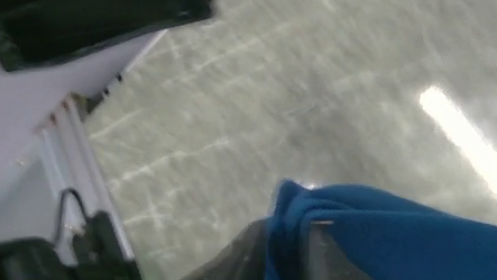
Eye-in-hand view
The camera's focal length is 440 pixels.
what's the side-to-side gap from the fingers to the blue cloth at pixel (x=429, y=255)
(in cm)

right by 4.7 centimetres

